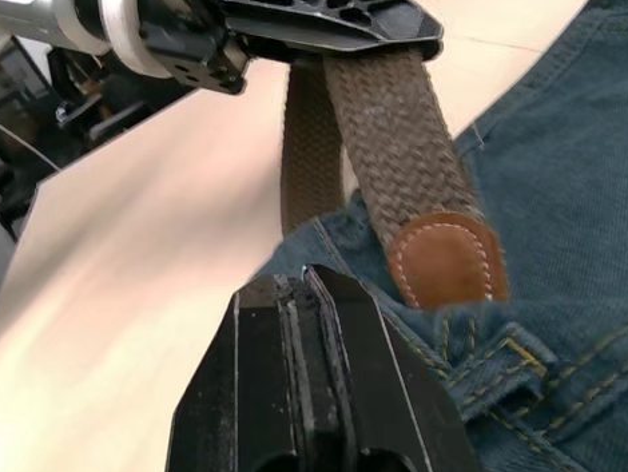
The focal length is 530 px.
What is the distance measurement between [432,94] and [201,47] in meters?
0.080

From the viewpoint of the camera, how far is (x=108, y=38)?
0.626 feet

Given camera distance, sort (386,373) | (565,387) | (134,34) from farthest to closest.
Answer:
(134,34) → (565,387) → (386,373)

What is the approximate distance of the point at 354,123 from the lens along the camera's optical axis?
0.545ft

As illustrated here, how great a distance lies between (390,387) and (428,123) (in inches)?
4.62

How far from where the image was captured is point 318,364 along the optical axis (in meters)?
0.066

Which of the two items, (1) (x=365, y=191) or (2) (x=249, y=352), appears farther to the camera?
(1) (x=365, y=191)

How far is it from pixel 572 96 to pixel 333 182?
12.6 cm

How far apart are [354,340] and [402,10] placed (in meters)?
0.140

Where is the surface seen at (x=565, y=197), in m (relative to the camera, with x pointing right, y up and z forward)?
(0.092, 0.014, 0.200)

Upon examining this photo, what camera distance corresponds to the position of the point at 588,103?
245mm

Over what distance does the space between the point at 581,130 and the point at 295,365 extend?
0.693ft

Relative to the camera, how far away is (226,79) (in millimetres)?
197

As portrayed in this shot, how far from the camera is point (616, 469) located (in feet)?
0.297

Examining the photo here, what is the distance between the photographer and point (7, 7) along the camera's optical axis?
194 mm

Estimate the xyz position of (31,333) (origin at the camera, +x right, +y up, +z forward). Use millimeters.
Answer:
(-195, -67, 342)

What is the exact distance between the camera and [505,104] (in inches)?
10.59

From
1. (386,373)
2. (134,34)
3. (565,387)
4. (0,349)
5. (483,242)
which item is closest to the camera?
(386,373)

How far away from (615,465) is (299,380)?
63mm

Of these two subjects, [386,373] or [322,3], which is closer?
[386,373]

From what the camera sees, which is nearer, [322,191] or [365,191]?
[365,191]

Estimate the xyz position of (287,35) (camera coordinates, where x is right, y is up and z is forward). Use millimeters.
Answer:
(-9, 66, 173)

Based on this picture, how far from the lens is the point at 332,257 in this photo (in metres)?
0.190
